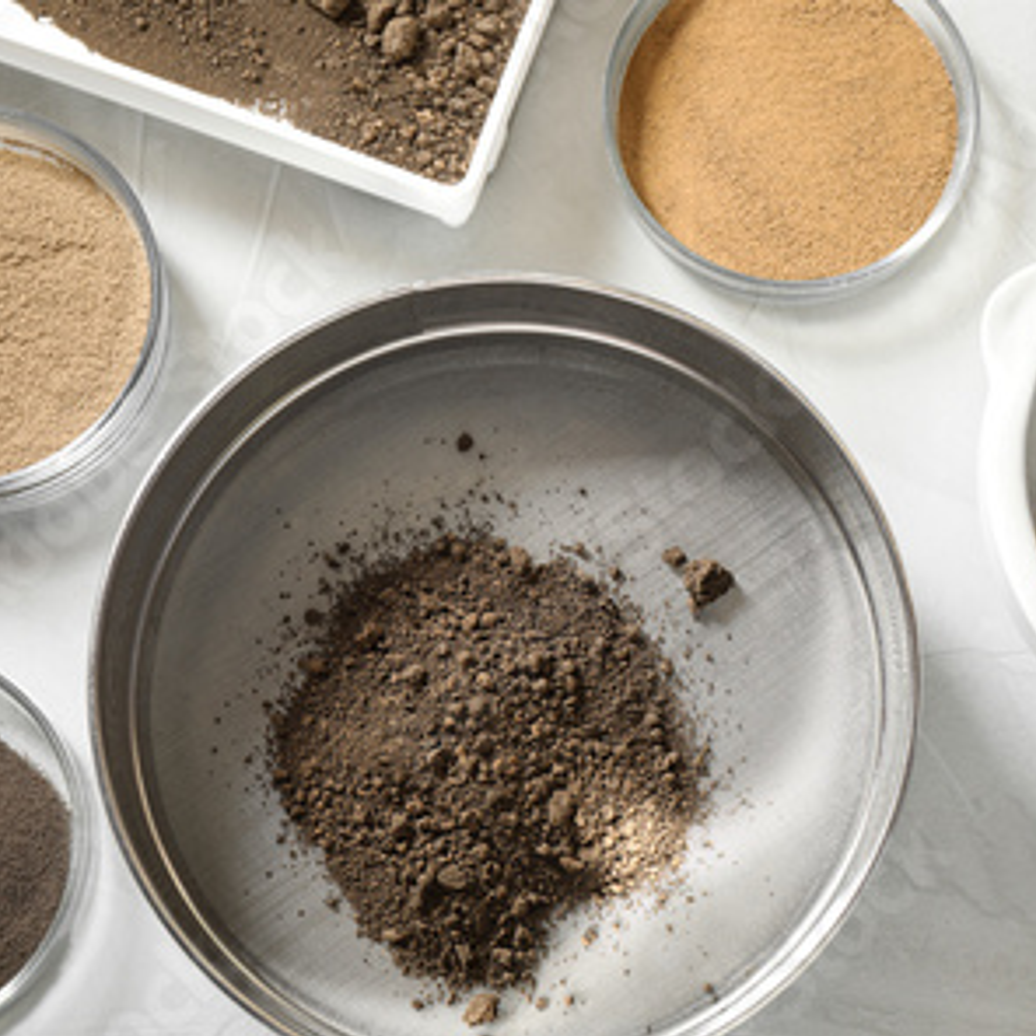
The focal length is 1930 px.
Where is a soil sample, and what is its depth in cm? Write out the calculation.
Position in the image: (484, 757)
Opposite edges: (446, 537), (523, 985)
Size in the image = √((523 - 446)² + (985 - 537)²) = 455 px
Real size ≈ 10.6 cm
Distance = focal length × real size / size in the image = 1930 × 10.6 / 455 = 45.0 cm
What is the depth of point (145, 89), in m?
0.467
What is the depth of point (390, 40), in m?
0.470
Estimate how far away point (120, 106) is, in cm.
48.5
